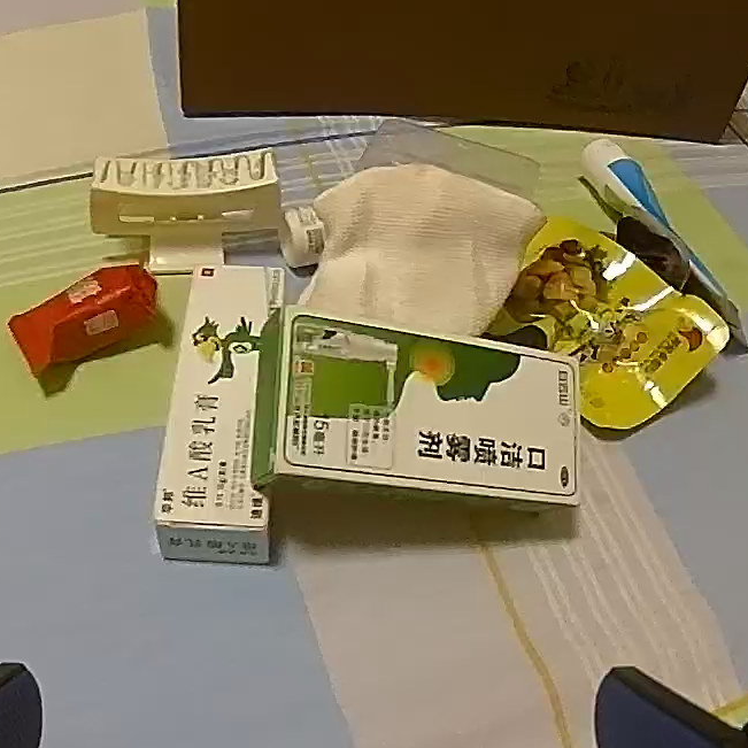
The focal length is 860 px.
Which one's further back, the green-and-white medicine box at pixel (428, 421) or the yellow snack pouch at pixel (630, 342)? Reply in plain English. For the green-and-white medicine box at pixel (428, 421) versus the yellow snack pouch at pixel (630, 342), the deeper object is the yellow snack pouch.
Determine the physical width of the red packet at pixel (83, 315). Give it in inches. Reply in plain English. A grasp on the red packet at pixel (83, 315) requires a jaw opening of about 1.3 in.
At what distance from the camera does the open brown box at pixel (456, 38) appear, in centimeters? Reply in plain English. The open brown box at pixel (456, 38) lies at roughly 41.5 cm from the camera.
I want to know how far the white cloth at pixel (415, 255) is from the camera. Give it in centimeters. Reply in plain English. The depth of the white cloth at pixel (415, 255) is 31.9 cm.
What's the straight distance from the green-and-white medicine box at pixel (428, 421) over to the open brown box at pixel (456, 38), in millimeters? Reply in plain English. From the green-and-white medicine box at pixel (428, 421) to the open brown box at pixel (456, 38) it is 256 mm.
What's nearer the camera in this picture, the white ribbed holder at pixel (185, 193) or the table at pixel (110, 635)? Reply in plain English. For the white ribbed holder at pixel (185, 193) versus the table at pixel (110, 635), closer to the camera is the table.
